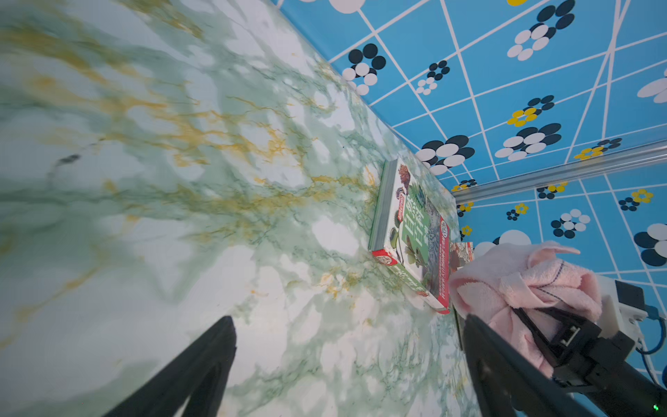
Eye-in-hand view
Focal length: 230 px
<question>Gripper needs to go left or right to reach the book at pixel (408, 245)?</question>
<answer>right</answer>
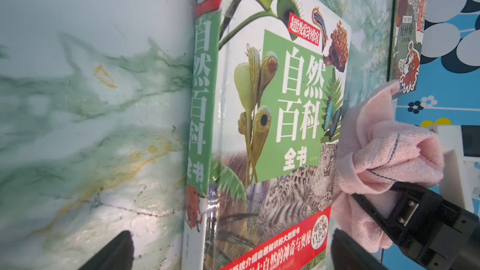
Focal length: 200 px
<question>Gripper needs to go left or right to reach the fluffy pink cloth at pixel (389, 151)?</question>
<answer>right</answer>
